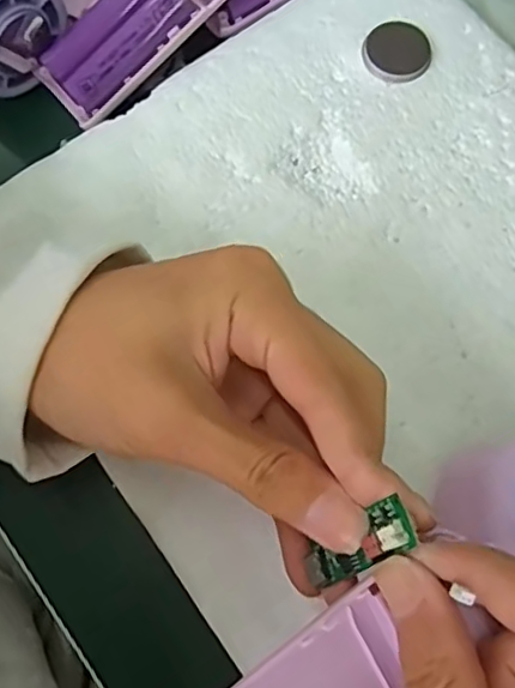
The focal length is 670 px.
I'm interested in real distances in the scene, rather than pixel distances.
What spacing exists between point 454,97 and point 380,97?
0.033 metres

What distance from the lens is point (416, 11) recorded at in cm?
29.7

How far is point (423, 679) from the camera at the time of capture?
16.7 centimetres

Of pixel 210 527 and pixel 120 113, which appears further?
pixel 120 113

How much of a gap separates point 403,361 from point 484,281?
48 mm

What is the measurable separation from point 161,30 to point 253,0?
5.1 centimetres

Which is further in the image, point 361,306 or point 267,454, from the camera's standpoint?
point 361,306

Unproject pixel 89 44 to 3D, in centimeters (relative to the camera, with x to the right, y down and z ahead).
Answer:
(-7.4, -13.1, 28.8)

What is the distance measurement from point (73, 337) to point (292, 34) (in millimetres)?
189

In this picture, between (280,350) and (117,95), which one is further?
(117,95)

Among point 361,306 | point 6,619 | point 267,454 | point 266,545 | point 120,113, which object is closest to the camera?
point 267,454

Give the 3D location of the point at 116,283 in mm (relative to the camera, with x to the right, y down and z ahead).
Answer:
(-43, -19, 204)

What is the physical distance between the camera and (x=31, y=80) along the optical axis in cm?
30.2

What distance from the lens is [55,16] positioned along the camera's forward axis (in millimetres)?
292

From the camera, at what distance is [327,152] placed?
0.290 m

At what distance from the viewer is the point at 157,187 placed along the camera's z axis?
11.02 inches

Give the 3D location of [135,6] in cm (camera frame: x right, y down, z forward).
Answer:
(-5.3, -14.6, 28.3)

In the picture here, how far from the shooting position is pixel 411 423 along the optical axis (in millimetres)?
256

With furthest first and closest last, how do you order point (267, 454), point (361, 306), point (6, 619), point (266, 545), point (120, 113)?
point (6, 619) → point (120, 113) → point (361, 306) → point (266, 545) → point (267, 454)

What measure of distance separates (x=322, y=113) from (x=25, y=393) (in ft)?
0.578

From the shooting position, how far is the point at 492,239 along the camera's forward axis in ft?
0.893

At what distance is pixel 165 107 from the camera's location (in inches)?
11.47

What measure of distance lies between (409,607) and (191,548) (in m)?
0.097
